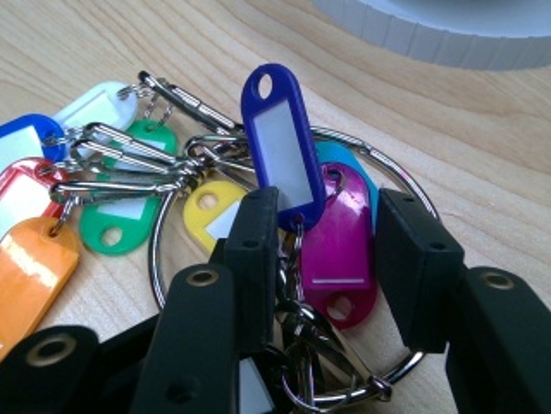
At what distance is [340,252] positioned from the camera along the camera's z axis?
0.10 metres

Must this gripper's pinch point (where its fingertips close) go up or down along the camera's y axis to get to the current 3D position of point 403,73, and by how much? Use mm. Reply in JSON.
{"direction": "up", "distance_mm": 58}

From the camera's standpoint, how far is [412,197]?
86 mm

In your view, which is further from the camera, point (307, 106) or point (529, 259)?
point (307, 106)

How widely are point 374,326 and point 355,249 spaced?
0.079ft

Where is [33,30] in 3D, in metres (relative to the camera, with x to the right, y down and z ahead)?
(-0.100, -0.073, 0.160)

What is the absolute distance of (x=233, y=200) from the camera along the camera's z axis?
11.0cm

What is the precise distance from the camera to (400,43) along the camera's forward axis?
0.14 meters

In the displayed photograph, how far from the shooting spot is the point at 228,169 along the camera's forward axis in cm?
11.4

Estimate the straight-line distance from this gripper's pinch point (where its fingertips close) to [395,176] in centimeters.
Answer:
3.2

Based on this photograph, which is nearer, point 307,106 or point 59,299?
point 59,299

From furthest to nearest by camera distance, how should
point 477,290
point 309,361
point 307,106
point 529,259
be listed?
point 307,106, point 529,259, point 309,361, point 477,290

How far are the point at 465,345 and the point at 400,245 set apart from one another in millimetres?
23

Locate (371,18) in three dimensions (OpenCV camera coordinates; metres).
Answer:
(0.037, -0.072, 0.141)

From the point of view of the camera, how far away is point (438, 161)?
0.12 metres

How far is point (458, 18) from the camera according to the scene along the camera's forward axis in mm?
132

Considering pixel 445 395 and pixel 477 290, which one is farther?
pixel 445 395

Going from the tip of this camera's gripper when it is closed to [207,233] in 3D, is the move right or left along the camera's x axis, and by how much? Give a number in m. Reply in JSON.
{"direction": "left", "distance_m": 0.036}

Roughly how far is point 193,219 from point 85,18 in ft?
0.36

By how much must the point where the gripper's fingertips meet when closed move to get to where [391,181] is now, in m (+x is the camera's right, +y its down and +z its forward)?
(0.023, -0.015, 0.011)

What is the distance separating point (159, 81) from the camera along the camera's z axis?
132mm

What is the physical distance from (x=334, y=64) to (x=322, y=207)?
0.08 meters

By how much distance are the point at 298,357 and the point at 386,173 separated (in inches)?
2.66

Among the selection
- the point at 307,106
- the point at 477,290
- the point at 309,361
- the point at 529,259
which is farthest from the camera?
the point at 307,106

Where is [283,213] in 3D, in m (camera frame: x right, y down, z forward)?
(0.002, 0.002, 0.094)

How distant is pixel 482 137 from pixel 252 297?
0.10 m

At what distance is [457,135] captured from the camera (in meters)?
0.13
